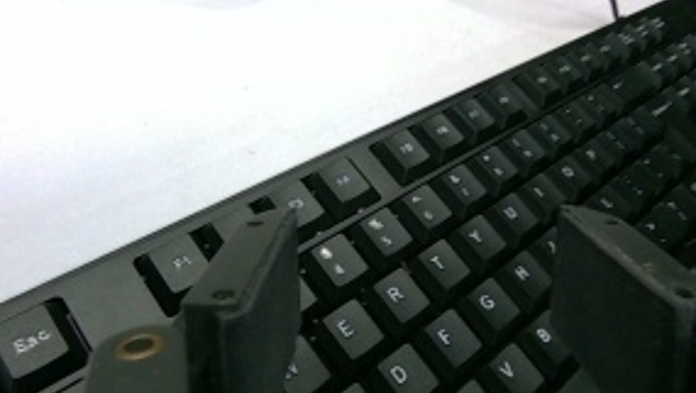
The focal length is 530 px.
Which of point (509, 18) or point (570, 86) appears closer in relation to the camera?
point (570, 86)

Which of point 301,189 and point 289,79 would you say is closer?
point 301,189

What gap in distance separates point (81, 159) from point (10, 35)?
64 mm

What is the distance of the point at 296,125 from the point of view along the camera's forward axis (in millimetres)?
213

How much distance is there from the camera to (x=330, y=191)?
170mm

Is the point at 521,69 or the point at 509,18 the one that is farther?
the point at 509,18

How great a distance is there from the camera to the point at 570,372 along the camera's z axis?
0.159 metres

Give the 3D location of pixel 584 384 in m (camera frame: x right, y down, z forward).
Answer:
(0.072, 0.058, 0.155)

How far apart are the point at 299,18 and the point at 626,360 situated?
8.44 inches

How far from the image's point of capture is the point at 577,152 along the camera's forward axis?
21.1 cm

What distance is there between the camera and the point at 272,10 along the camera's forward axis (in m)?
0.249

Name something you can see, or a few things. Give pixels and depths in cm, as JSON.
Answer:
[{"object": "letter keys", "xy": [440, 259], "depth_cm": 16.5}]

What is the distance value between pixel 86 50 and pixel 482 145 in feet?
0.512

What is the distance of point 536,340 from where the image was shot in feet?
0.519

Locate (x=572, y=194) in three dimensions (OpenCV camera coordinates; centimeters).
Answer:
(8.6, -0.1, 19.7)

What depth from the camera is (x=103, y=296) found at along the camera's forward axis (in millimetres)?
139

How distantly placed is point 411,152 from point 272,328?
4.54 inches

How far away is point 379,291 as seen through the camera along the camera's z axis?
154 millimetres
